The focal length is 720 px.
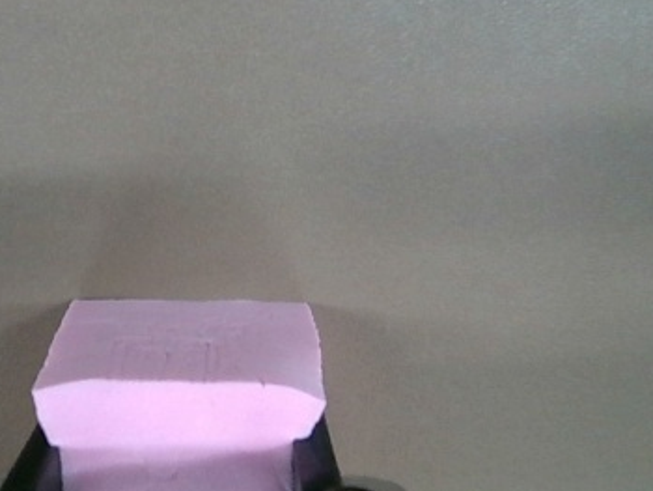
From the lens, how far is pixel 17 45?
0.17 metres

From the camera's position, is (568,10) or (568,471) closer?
(568,10)

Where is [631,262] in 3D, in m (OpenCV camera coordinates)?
(0.081, 0.004, 0.207)

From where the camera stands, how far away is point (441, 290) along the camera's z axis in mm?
201

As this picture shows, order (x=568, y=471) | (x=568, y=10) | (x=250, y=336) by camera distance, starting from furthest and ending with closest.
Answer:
(x=568, y=471)
(x=568, y=10)
(x=250, y=336)

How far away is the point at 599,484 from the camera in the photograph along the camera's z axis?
221mm

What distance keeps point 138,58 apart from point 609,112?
4.85 inches

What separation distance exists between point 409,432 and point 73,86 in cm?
13.0

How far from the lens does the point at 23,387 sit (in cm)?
19.0

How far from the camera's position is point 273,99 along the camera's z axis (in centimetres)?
18.3

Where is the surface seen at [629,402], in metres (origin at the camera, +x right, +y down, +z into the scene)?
(0.083, 0.043, 0.216)

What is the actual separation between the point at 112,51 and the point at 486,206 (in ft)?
0.35

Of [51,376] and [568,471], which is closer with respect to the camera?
[51,376]

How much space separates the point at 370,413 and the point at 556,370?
0.05m

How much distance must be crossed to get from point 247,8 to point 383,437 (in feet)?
0.40

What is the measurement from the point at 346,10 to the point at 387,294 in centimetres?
7.5

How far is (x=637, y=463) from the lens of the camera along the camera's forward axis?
221mm

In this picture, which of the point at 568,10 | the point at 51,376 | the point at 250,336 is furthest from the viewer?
the point at 568,10

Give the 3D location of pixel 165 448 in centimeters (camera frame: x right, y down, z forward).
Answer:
(-3.0, 3.7, 13.4)

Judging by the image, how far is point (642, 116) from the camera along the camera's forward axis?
0.20 metres

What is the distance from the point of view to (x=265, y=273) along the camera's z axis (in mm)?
192

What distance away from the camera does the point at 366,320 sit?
0.20 m
